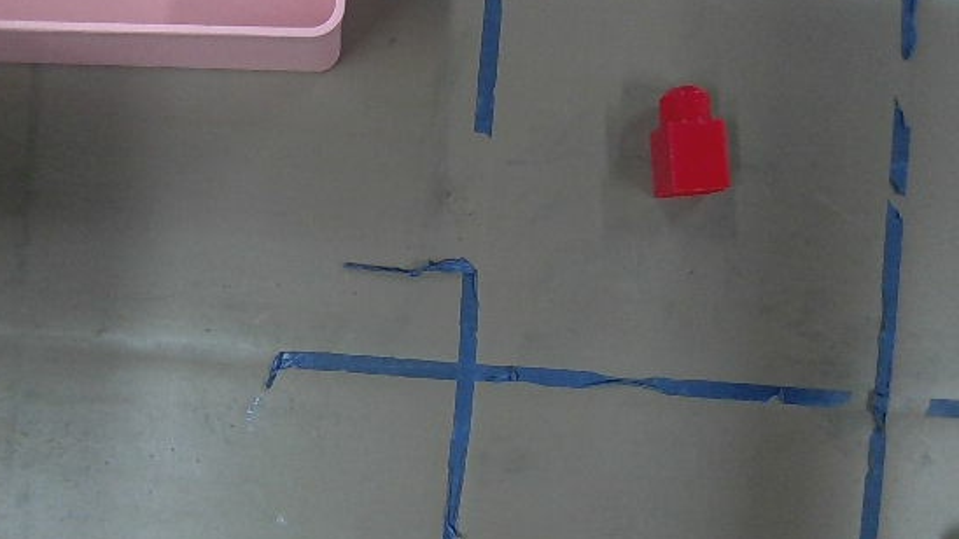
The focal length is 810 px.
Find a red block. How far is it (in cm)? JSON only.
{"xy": [688, 142], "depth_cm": 42.9}
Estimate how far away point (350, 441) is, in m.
0.461
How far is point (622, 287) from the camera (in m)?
0.462
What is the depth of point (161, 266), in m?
0.459
